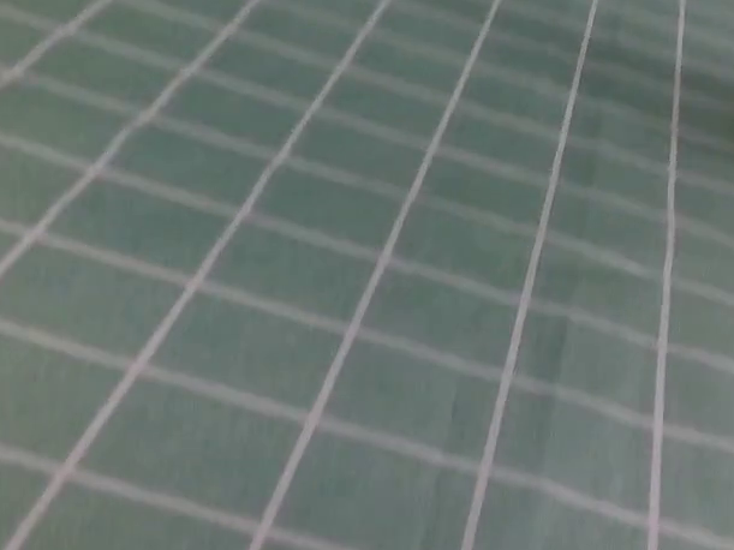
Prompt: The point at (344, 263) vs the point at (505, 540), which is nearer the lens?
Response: point at (505, 540)

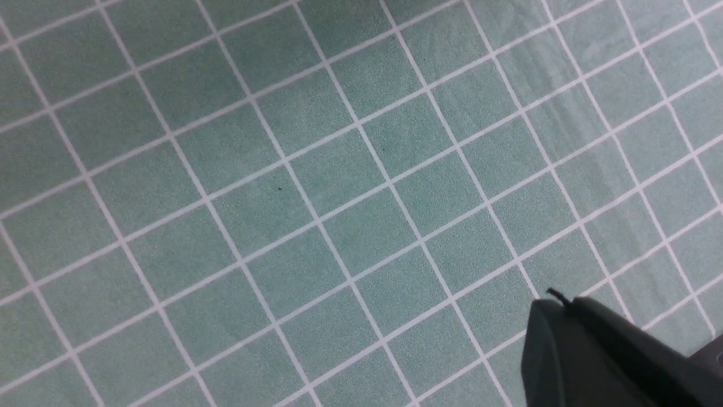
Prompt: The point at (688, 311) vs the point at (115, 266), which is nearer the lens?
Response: point at (115, 266)

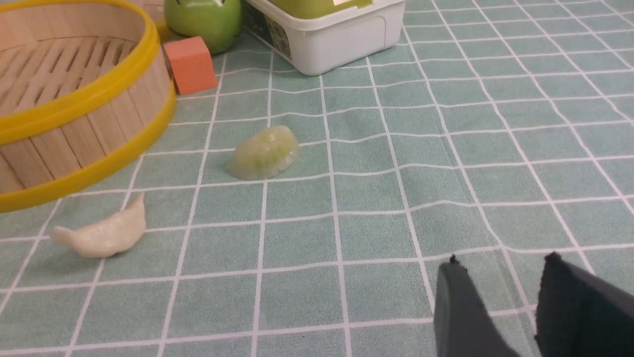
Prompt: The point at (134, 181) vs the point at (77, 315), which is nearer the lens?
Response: point at (77, 315)

